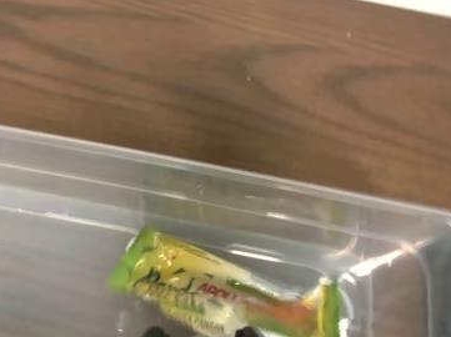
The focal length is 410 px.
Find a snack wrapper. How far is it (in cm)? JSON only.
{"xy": [210, 295], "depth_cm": 23.5}
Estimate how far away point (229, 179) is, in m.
0.184
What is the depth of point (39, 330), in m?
0.247
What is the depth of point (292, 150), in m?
0.306
